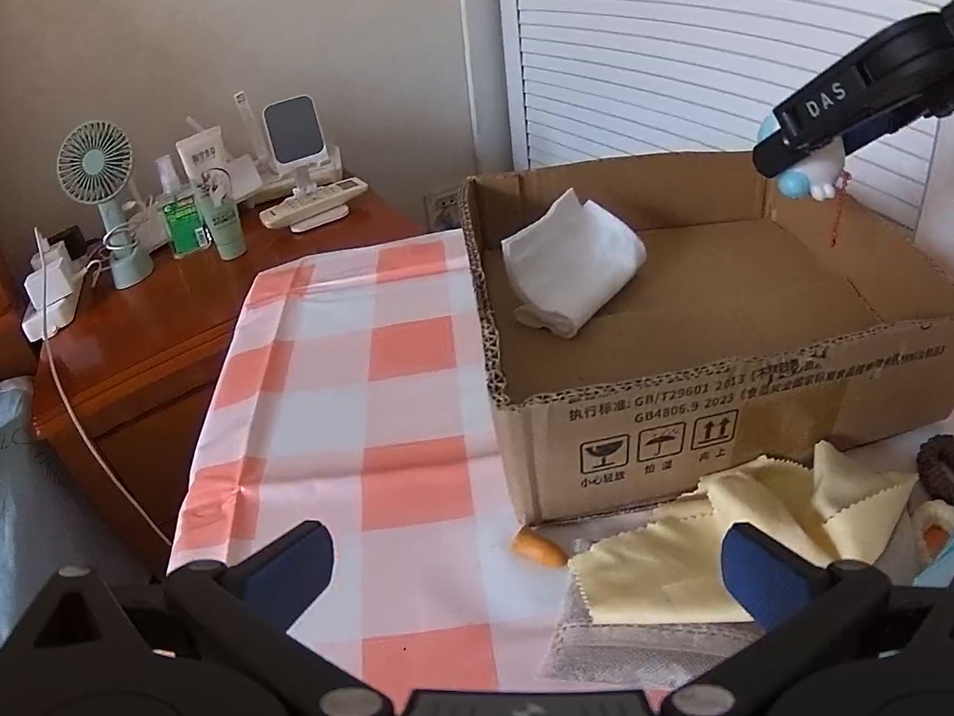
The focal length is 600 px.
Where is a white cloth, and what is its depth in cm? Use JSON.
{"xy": [572, 260], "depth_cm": 36.1}
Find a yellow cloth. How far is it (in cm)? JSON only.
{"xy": [835, 511], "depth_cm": 22.7}
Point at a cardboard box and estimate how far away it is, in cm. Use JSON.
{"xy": [750, 337], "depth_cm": 33.3}
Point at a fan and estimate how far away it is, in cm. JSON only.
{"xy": [94, 159], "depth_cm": 53.8}
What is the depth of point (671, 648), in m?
0.204
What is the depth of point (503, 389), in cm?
22.5
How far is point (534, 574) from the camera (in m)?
0.253
